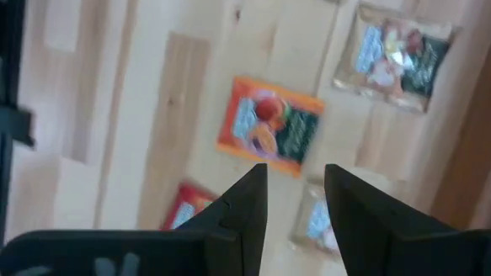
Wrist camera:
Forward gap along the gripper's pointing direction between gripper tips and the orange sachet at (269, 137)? Approx. 115 millimetres
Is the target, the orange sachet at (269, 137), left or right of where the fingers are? Left
